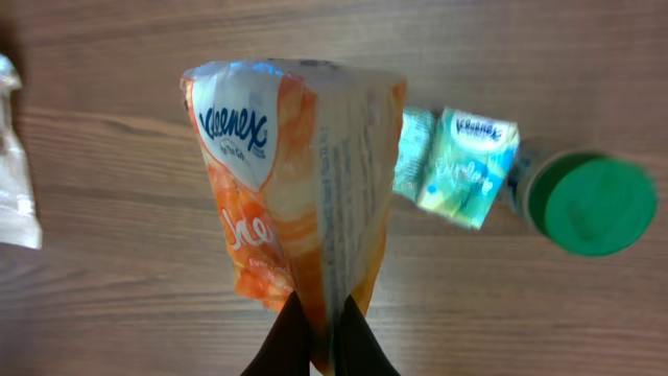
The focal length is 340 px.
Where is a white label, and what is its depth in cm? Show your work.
Location: (235, 95)
Edge pixels: (233, 174), (236, 72)
Size in pixels = √((236 - 233)² + (174 - 72)²) = 102 px
Physical size ≈ 2.3 cm
Depth = focal length × physical size / size in pixels = 340 × 2.3 / 102 = 7.7 cm
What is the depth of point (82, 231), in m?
0.339
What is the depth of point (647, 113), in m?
0.268
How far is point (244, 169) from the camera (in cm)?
7.7
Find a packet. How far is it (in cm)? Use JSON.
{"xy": [19, 226], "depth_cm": 33.6}
